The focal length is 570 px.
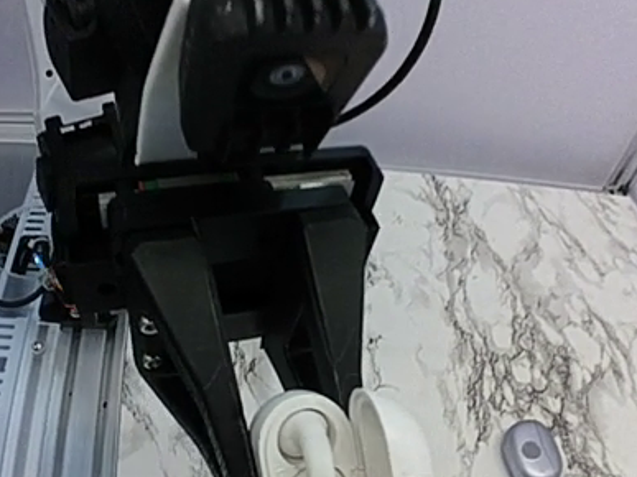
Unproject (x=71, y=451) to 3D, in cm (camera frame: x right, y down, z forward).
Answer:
(-18.1, 15.9, 37.3)

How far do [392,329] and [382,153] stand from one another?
31.7 cm

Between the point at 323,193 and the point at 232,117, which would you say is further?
the point at 323,193

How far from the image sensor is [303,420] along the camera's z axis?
0.129 metres

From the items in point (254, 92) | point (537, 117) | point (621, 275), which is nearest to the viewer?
point (254, 92)

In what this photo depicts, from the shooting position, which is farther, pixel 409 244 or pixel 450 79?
pixel 450 79

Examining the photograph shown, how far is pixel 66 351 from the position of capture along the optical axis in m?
0.433

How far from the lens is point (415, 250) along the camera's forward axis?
0.606m

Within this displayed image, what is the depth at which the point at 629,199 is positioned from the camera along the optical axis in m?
0.798

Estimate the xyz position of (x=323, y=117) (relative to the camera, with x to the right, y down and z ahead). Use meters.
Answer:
(0.001, -0.026, 0.122)

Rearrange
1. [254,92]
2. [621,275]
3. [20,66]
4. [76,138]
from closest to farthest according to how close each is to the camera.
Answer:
[254,92], [76,138], [20,66], [621,275]

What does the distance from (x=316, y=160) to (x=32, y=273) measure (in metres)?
0.402

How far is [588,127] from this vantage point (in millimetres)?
787

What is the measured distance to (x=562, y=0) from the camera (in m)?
0.635

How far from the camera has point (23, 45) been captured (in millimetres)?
573

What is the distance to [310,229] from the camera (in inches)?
6.18

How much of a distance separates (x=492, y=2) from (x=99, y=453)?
63.2cm

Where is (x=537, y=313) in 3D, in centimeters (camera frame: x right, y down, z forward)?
(23.5, 8.0, 57.6)

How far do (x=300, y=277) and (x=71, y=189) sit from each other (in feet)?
0.229

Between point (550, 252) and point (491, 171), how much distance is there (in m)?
0.209

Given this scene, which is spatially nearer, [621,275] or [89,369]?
[89,369]

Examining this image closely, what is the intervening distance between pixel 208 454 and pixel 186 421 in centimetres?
1.6

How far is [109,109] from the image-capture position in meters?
0.403
